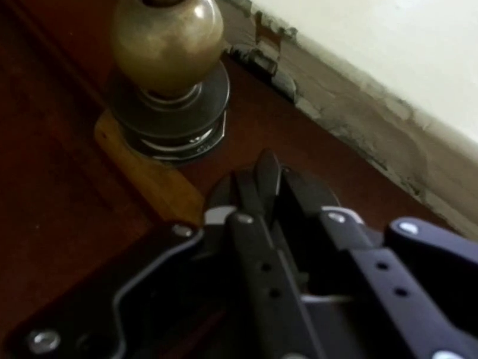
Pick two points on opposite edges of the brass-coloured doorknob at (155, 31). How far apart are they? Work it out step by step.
Actual span ≈ 5.3 cm
Endpoints: (114, 16), (220, 55)
Span in the image = sqrt((220 - 114)^2 + (55 - 16)^2) = 113 px
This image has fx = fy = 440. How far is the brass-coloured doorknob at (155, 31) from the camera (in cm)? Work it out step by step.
Distance from the camera = focal length * actual span / span in the image = 440 * 5.3 / 113 = 20.6 cm
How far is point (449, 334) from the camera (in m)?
0.07
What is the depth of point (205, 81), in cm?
24.0
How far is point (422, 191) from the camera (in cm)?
21.3
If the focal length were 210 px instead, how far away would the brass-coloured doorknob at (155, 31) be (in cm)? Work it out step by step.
Distance from the camera = focal length * actual span / span in the image = 210 * 5.3 / 113 = 9.8 cm
